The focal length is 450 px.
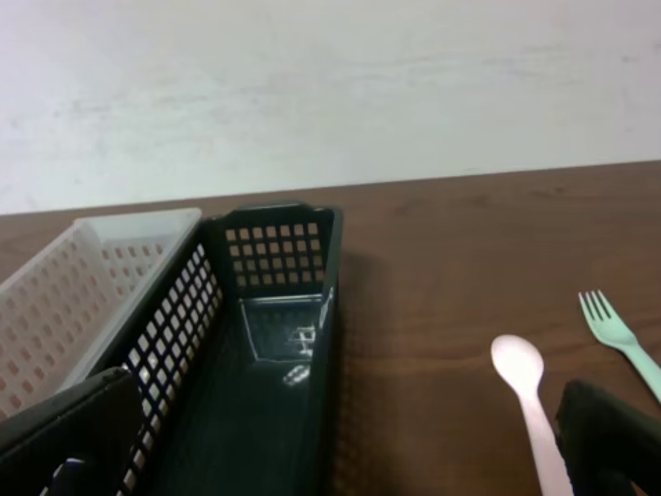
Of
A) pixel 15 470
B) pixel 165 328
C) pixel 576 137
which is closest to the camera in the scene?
pixel 15 470

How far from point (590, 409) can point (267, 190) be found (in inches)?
22.32

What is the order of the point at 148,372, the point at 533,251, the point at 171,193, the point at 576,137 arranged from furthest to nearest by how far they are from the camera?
the point at 171,193, the point at 576,137, the point at 533,251, the point at 148,372

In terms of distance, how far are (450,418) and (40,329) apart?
306 mm

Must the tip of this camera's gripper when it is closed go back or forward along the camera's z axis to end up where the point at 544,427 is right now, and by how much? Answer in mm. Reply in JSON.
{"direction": "forward", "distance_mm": 166}

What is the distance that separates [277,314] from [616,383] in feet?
0.847

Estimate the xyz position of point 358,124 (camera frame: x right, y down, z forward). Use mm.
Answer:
(36, -155, 561)

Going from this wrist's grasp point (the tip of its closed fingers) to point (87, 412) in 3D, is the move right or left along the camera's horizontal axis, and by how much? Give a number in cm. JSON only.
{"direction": "left", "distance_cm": 4.6}

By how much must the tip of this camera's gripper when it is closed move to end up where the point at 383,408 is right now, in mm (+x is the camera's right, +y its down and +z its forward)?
(32, 71, 197)

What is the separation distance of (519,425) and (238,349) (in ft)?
0.696

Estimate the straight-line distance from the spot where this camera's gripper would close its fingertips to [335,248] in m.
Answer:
0.215

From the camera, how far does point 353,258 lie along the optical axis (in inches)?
17.89

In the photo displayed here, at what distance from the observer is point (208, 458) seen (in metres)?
0.279

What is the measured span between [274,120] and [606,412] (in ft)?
1.767

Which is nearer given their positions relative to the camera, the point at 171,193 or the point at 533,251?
the point at 533,251

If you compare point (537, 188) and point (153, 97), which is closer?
point (537, 188)

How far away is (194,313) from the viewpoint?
349 millimetres

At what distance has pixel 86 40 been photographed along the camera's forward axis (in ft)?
1.766

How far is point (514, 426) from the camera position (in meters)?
0.265

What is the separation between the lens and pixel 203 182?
2.050 ft

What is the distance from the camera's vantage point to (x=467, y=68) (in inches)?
20.33

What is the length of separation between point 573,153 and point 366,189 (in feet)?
0.880

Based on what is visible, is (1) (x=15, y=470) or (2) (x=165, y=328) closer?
(1) (x=15, y=470)

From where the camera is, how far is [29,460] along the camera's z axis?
67 millimetres

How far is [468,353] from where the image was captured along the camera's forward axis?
321mm

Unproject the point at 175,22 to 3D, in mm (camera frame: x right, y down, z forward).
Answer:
(-179, -260, 517)

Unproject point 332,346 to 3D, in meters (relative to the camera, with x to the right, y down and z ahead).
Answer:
(0.001, 0.062, 0.282)
